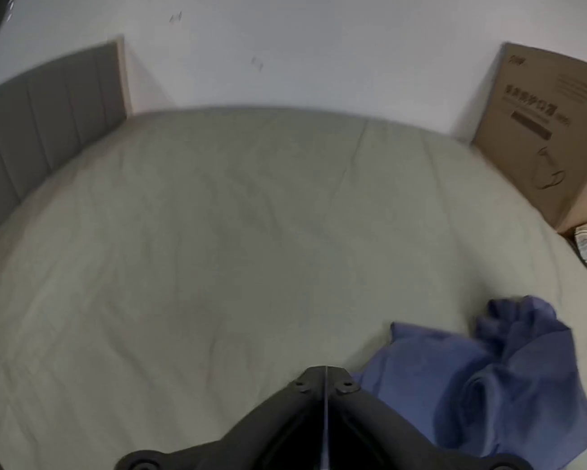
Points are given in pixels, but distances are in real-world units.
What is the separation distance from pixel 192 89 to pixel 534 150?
1.242 m

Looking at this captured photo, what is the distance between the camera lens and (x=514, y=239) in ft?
1.244

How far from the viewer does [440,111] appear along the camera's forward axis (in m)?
0.844

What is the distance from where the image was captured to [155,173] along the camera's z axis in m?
0.476

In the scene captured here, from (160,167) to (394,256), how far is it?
19.15 inches

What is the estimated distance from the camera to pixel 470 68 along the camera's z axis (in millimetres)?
694

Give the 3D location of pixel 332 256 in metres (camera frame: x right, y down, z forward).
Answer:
(0.049, 0.027, 0.323)

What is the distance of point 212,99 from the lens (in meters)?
0.915

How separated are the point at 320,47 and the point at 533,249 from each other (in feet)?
2.947

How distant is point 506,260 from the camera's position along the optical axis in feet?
1.093

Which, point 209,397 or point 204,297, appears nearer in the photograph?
point 209,397

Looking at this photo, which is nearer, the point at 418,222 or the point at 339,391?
the point at 339,391

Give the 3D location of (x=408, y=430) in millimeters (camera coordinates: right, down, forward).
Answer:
(31, 55, 52)

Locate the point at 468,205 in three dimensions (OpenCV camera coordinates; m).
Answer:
(0.365, -0.070, 0.451)

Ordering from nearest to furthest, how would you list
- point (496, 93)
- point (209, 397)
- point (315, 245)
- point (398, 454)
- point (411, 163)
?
point (398, 454)
point (209, 397)
point (315, 245)
point (411, 163)
point (496, 93)

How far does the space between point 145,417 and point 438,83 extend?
3.888 feet

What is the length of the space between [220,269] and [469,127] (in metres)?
1.122

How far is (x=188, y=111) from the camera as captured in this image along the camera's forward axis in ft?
2.764

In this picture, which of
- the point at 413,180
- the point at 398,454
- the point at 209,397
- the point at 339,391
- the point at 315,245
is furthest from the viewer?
the point at 413,180

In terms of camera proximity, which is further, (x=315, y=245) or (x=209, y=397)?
(x=315, y=245)

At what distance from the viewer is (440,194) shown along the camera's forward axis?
0.472 m

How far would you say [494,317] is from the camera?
23.9 cm

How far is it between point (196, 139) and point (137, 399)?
0.597m
